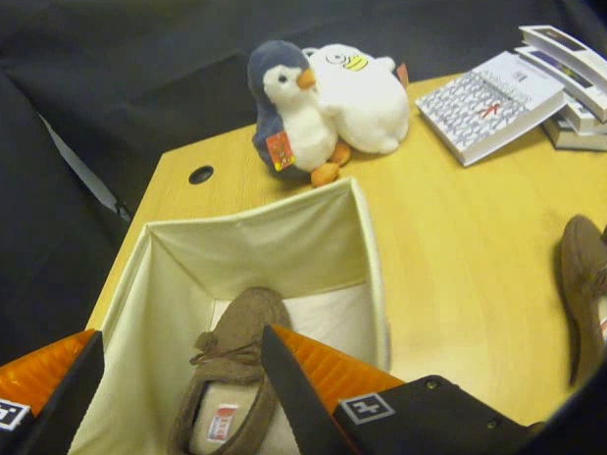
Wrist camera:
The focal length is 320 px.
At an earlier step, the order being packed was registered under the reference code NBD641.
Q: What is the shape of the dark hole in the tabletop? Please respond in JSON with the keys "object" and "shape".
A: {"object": "hole in the tabletop", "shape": "round"}
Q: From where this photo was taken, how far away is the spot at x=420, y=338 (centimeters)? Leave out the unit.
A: 31.0
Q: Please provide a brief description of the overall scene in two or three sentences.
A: A wooden table stands before a dark backdrop, with a cream-coloured bin in the foreground holding a brown shoe. Two plush toys, one of them a penguin, sit behind the bin, while several books and another brown shoe are on the right. Orange and black gripper fingers are visible at the lower edge of the image.
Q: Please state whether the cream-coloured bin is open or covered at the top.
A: Open at the top
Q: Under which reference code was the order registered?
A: NBD641
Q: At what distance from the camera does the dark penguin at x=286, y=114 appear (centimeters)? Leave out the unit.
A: 41.7
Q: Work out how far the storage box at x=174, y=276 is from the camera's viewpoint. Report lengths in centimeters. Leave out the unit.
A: 29.1
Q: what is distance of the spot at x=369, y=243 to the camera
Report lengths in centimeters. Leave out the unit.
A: 19.0
